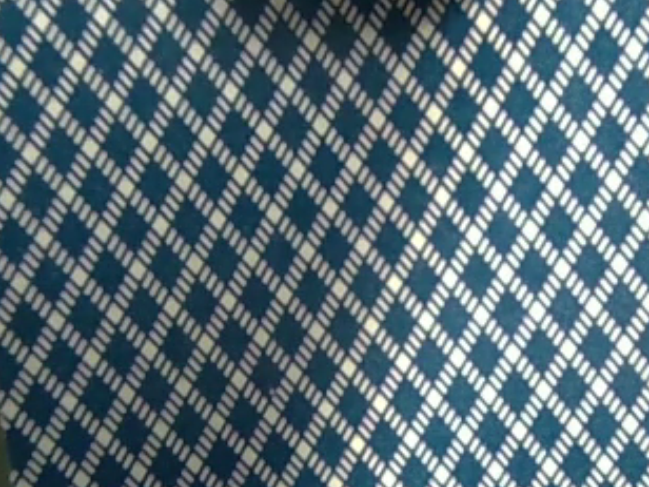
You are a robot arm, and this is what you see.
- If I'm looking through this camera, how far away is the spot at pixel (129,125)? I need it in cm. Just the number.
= 6
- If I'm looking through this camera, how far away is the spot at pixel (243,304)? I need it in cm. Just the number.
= 6
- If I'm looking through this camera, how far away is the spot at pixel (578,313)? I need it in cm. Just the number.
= 6
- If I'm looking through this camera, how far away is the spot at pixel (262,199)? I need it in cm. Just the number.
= 6
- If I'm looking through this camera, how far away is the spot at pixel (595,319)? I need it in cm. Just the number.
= 6
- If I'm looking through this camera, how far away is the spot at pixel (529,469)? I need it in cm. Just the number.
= 6
